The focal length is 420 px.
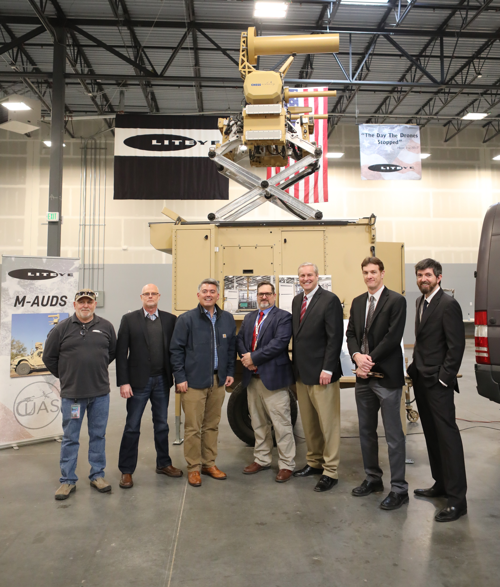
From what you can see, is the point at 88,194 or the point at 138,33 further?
the point at 88,194

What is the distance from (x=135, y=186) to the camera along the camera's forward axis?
9250mm

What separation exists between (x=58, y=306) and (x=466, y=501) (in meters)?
4.56

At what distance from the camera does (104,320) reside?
385cm

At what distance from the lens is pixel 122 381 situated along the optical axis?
12.0 feet

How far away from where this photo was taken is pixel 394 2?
9195mm

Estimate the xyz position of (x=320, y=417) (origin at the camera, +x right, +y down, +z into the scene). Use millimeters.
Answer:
(614, 1071, 3609)

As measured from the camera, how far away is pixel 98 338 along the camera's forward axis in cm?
360

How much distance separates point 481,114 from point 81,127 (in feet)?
41.1

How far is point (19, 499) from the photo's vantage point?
134 inches

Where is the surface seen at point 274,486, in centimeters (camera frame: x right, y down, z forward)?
(21, 167, 361)

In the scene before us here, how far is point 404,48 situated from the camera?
432 inches

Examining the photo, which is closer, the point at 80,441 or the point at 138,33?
the point at 80,441

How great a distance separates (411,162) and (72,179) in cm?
1083

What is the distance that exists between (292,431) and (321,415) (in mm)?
1199

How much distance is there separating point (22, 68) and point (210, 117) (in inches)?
230

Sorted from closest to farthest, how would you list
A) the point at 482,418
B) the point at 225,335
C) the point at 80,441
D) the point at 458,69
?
the point at 225,335 → the point at 80,441 → the point at 482,418 → the point at 458,69

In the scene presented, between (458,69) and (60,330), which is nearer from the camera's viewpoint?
(60,330)

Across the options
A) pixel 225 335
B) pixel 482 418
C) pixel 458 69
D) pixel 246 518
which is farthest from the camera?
pixel 458 69

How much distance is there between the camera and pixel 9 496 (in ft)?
11.3

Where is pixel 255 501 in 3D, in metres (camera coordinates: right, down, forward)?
(0.04, 1.65, 3.31)

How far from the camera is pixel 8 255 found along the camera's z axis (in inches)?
183

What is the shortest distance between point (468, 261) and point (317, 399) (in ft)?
45.8
